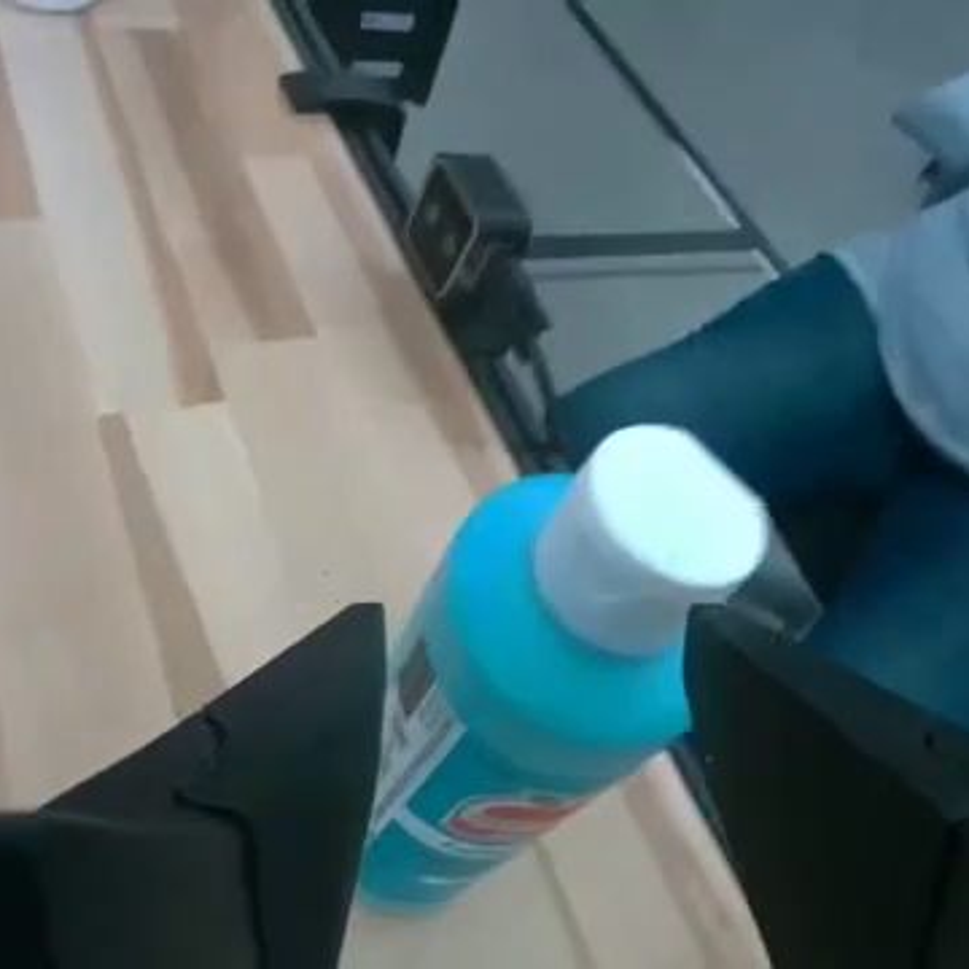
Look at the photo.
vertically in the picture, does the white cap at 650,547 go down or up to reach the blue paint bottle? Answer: down
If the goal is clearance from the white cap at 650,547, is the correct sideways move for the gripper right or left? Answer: left
